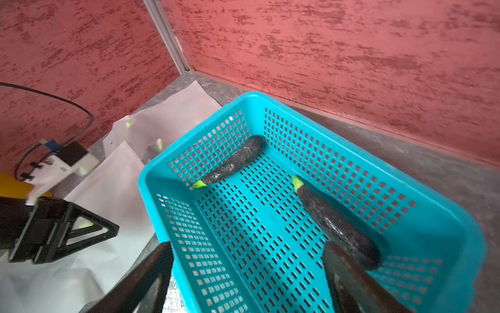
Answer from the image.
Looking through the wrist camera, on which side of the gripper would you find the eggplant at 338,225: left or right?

Right

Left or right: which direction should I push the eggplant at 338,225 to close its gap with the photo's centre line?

Left

